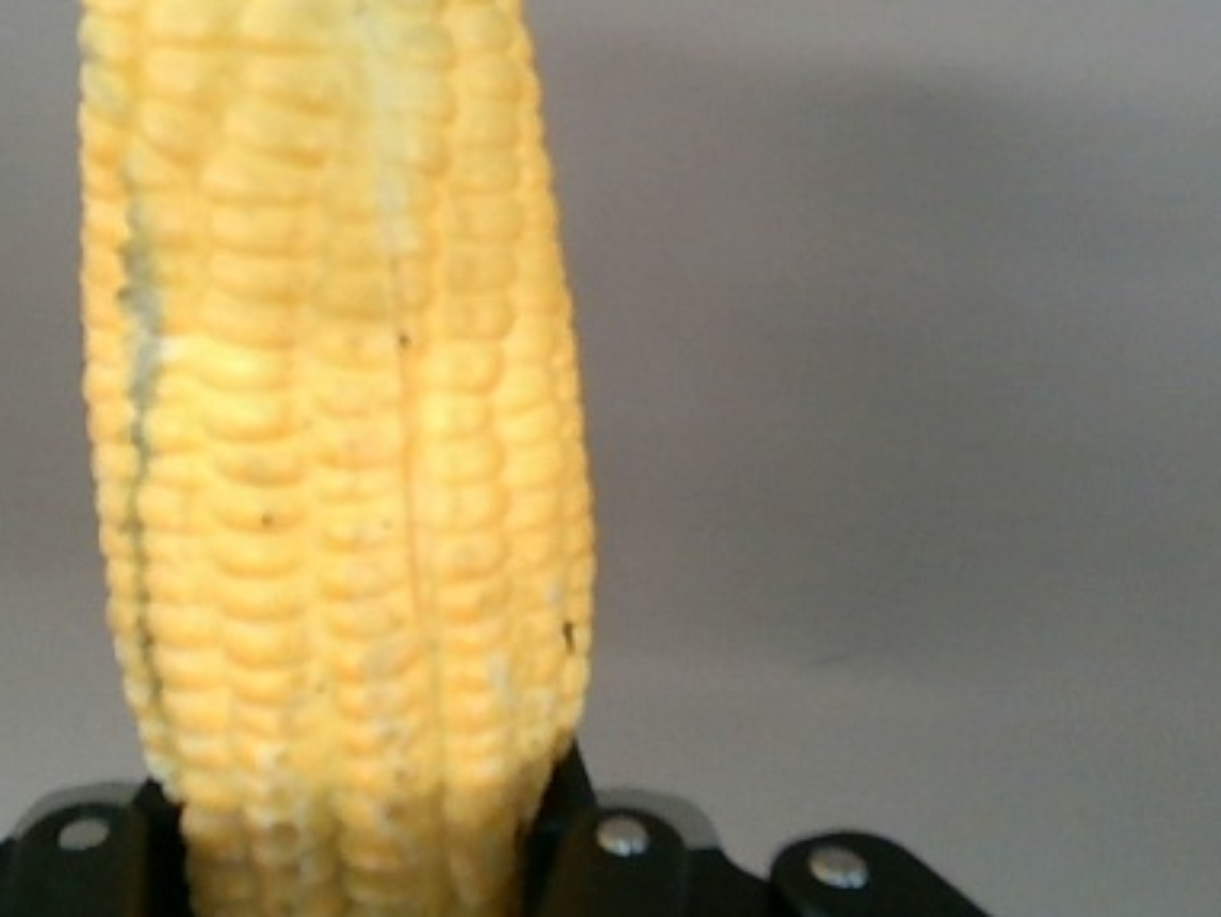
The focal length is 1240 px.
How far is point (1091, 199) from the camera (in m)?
0.31
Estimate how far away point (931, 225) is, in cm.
31.6
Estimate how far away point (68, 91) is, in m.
0.31
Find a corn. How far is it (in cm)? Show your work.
Position in the image: (324, 298)
Edges: (98, 490), (582, 446)
Size in pixels = √((582 − 98)² + (490 − 446)²) = 486 px
Real size ≈ 4.5 cm
Depth = focal length × real size ÷ size in pixels = 1240 × 4.5 ÷ 486 = 11.5 cm
